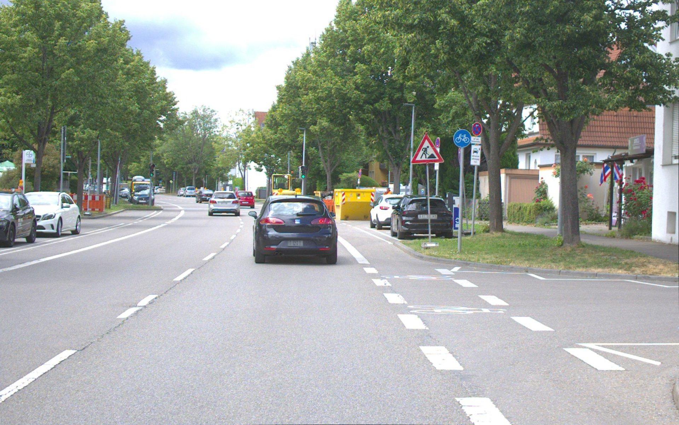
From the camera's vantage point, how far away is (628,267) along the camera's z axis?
78.9 feet

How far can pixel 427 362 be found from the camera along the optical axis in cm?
1102

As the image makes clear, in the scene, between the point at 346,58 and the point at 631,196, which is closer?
the point at 631,196

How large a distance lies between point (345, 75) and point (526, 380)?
2114 inches

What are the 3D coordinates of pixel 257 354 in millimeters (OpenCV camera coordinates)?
(-745, 1348, 11279)

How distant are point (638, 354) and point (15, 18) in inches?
1631

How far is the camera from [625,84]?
26392mm

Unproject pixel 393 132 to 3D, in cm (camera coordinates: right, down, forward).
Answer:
(313, -419, 6738)

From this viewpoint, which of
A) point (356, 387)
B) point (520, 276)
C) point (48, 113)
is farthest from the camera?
point (48, 113)

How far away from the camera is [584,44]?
25.6m

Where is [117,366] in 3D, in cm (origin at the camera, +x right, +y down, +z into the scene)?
(-191, 136, 1053)

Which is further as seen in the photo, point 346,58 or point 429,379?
point 346,58

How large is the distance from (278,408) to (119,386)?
1502 millimetres

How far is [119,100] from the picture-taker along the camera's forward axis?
52205mm

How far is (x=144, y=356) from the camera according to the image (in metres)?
11.1

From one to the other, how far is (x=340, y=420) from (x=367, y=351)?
11.2 ft

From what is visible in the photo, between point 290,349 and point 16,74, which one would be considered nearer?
point 290,349

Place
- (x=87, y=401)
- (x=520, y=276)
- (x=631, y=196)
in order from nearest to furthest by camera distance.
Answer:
(x=87, y=401) < (x=520, y=276) < (x=631, y=196)

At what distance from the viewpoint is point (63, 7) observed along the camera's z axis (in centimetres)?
4850

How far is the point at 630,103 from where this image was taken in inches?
985

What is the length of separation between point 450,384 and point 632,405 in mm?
1514

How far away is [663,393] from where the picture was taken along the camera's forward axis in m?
9.36

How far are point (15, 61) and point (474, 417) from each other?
4210cm
